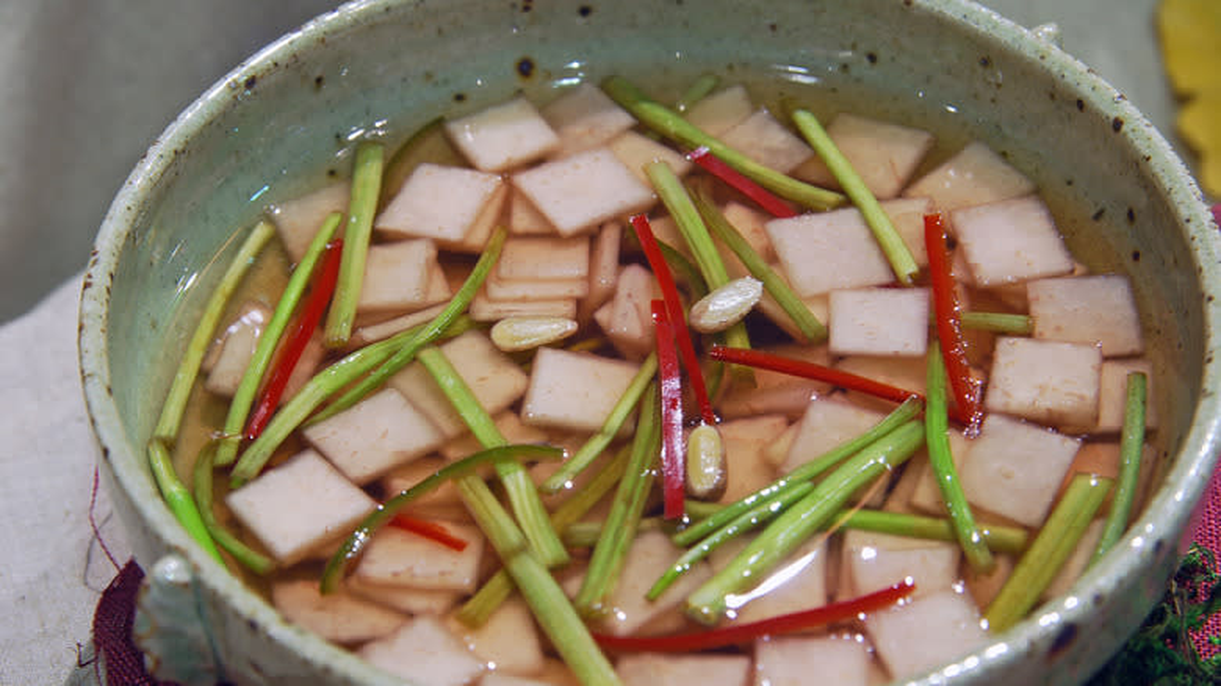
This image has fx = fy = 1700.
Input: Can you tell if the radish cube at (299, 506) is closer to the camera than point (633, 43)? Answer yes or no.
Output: yes
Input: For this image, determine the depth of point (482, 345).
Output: 335 millimetres
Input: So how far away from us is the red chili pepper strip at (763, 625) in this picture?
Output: 293 millimetres
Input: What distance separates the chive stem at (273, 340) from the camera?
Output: 335 millimetres
